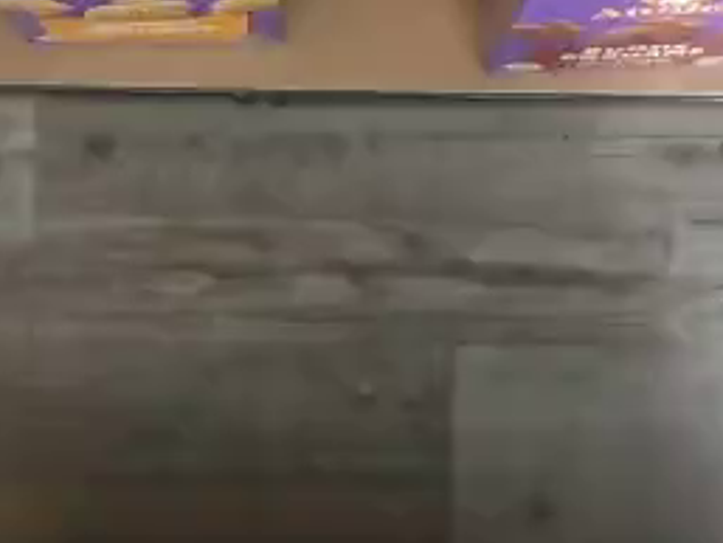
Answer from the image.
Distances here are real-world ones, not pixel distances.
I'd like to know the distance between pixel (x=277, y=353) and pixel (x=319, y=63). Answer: 6.9 inches
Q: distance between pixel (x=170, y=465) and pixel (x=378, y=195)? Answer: 8.0 inches
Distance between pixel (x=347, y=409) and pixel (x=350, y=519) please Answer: 2.6 inches
